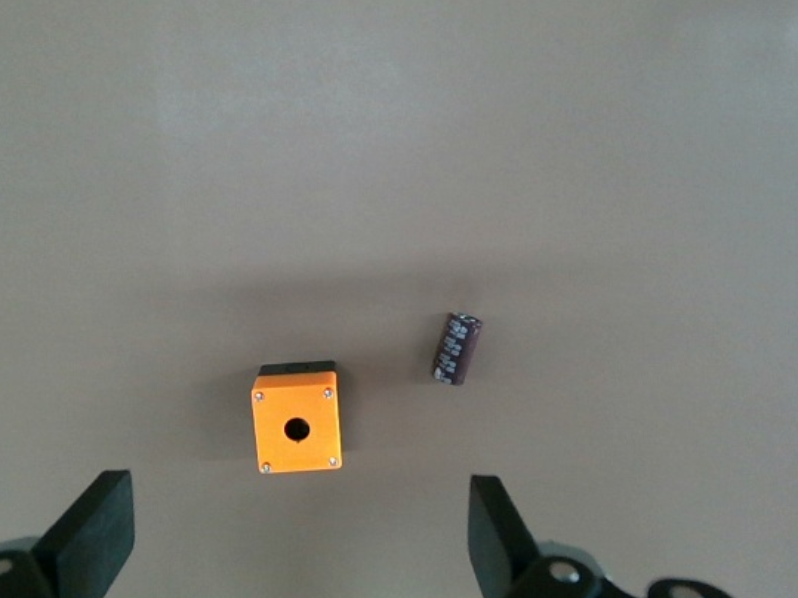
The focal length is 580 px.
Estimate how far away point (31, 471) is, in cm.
55.7
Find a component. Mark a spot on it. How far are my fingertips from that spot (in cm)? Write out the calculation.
Where the fingertips would meet: pixel (306, 489), depth ≈ 16.4 cm
Component: pixel (296, 412), depth ≈ 48.5 cm
Forward = object depth - fingertip depth = 48.5 - 16.4 = 32.1 cm
Right of the fingertips ≈ -2.9 cm
Down from the fingertips ≈ 5.2 cm
Straight-line distance = sqrt(forward^2 + right^2 + down^2) = sqrt(32.1^2 + (-2.9)^2 + 5.2^2) = 32.6 cm
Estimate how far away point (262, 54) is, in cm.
48.5
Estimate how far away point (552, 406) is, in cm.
55.4
